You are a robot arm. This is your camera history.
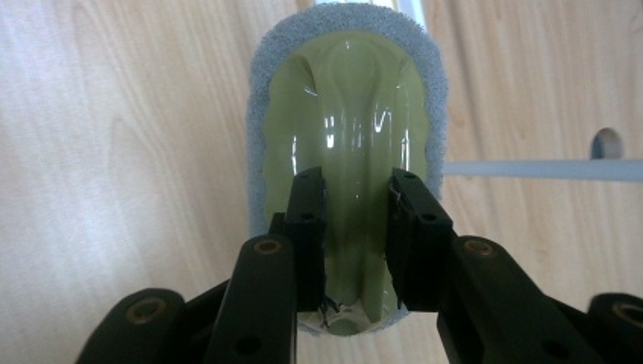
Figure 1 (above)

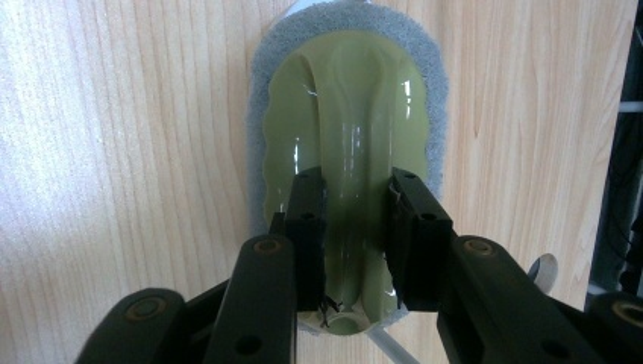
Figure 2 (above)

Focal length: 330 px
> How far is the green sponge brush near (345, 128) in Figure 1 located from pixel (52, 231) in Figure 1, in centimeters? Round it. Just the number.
17
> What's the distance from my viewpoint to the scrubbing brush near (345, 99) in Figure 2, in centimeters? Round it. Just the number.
9
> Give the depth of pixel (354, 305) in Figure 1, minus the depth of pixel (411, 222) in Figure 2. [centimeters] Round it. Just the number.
2
